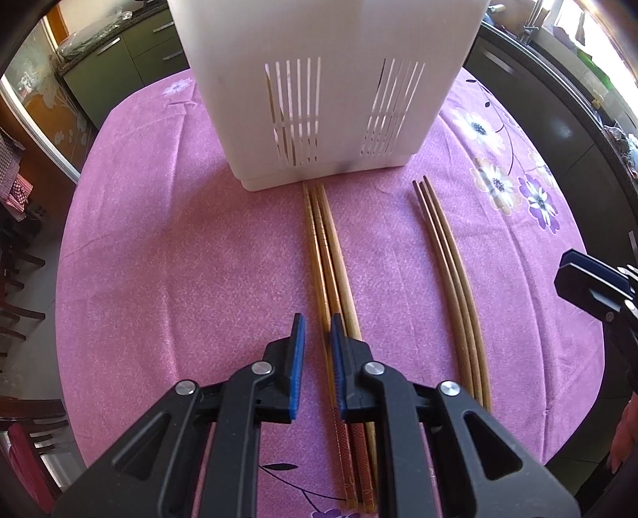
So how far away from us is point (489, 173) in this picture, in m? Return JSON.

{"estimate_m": 0.18}

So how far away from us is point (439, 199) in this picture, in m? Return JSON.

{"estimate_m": 0.17}

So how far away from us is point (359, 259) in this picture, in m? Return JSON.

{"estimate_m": 0.15}

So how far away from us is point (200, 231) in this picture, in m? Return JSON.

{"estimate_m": 0.16}

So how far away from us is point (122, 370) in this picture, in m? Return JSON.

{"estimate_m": 0.12}

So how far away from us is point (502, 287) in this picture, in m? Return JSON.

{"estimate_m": 0.15}

